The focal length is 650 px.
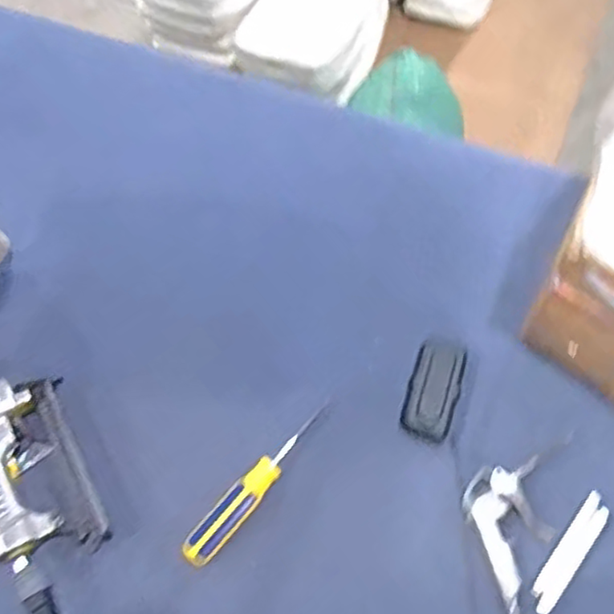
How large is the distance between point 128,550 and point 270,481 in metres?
0.15

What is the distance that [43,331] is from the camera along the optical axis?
73.6cm

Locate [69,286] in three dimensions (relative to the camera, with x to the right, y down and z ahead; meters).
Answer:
(-0.273, -0.024, 0.756)

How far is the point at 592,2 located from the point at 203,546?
6.268 feet

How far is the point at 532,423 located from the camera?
66.9cm

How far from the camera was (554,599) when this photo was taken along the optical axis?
60.1cm

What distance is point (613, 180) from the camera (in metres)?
0.56

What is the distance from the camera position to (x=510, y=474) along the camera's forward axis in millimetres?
644

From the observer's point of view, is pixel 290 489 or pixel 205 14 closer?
pixel 290 489

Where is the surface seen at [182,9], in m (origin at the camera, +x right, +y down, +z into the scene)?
(-0.263, -0.631, 1.368)

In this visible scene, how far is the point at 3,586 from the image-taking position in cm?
66.9

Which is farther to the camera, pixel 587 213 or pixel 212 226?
pixel 212 226

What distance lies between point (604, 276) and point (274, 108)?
0.50 metres

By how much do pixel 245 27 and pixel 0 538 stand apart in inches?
43.35

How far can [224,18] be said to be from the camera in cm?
138.2

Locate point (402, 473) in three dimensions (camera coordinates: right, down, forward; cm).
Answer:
(9.7, 16.8, 65.6)

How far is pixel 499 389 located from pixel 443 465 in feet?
0.34

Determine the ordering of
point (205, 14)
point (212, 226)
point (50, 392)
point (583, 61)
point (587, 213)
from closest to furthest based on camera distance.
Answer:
point (587, 213) → point (50, 392) → point (212, 226) → point (205, 14) → point (583, 61)

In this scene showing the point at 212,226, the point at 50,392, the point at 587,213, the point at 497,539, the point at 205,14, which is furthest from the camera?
the point at 205,14

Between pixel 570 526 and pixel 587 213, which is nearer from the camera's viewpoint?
pixel 587 213

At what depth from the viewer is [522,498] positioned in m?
0.63

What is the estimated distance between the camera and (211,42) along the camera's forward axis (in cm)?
144.3

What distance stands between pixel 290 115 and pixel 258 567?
0.55 m
